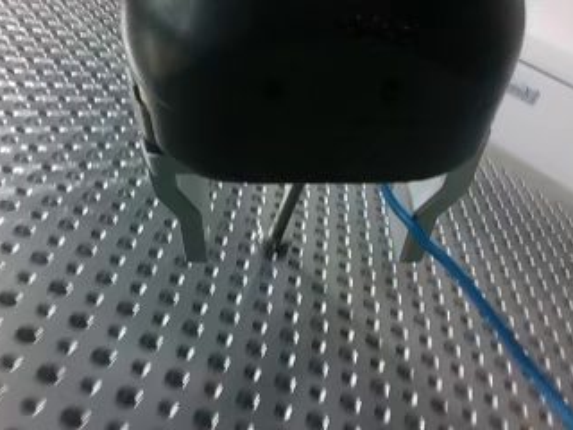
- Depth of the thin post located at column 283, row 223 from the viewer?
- That's 290 millimetres.
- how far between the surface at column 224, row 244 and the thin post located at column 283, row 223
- Around 34 millimetres, point to point.
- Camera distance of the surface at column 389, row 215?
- Close to 380 millimetres.
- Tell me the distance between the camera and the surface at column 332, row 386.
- Approximately 227 millimetres.
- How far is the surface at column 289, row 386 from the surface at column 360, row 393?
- approx 33 millimetres
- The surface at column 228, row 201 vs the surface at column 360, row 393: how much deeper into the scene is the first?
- 95 millimetres.
